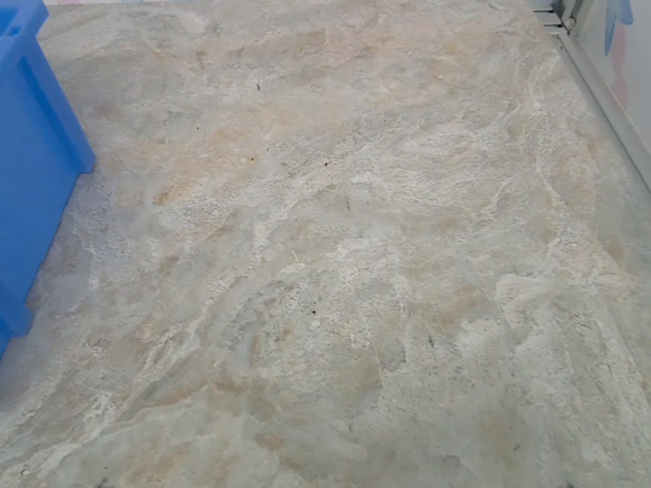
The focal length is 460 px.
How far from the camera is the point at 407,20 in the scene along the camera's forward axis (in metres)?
0.501

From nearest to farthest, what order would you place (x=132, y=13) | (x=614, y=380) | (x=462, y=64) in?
(x=614, y=380) → (x=462, y=64) → (x=132, y=13)

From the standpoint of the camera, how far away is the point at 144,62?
1.523 ft

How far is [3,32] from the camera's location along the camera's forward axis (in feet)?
1.047

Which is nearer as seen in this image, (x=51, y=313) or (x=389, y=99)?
(x=51, y=313)

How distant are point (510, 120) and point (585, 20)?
0.250 meters

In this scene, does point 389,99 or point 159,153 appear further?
point 389,99

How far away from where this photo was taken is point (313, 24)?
0.499m

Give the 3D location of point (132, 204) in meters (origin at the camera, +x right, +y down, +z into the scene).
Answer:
(-0.150, -0.028, 0.359)

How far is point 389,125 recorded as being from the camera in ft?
1.337

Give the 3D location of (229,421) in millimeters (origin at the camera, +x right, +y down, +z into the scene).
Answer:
(-56, 96, 266)

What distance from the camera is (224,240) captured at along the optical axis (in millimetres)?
339

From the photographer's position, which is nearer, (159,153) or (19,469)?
(19,469)

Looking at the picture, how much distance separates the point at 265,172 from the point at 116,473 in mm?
223

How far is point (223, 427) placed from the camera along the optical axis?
26.4 centimetres

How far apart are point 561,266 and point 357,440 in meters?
0.186

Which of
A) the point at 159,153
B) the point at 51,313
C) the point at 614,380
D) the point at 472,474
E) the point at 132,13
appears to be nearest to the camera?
the point at 472,474

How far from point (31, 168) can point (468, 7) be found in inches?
18.13

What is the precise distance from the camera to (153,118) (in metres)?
0.416

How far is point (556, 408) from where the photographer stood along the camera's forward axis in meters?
0.266

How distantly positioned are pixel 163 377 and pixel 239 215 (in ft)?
0.406

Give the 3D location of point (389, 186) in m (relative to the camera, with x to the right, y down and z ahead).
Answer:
(0.051, -0.043, 0.366)
